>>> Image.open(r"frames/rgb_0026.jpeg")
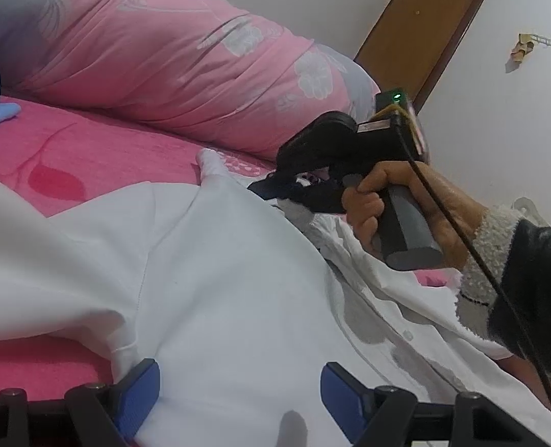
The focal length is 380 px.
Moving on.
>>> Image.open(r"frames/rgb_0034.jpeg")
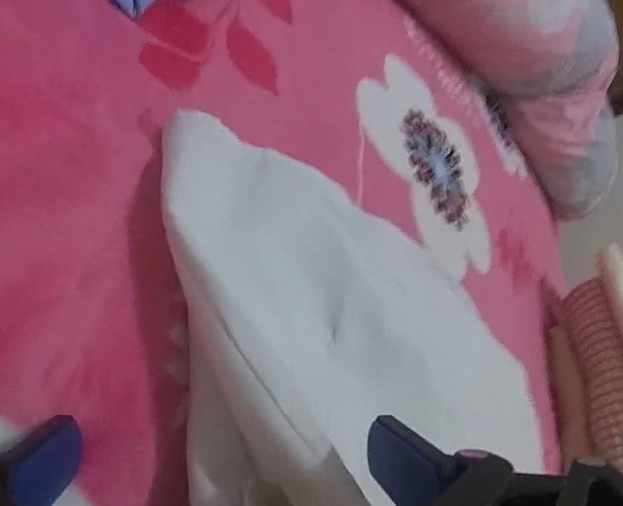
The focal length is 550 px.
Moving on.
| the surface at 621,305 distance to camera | 603 millimeters |
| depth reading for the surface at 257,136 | 278 millimeters |
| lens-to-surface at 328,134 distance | 345 millimeters |
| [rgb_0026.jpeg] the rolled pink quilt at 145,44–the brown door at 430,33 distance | 2139 millimeters |
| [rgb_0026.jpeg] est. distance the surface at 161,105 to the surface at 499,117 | 1654 millimeters |
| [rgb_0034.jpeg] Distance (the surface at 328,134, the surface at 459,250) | 191 millimeters |
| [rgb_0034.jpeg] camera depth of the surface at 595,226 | 1733 millimeters |
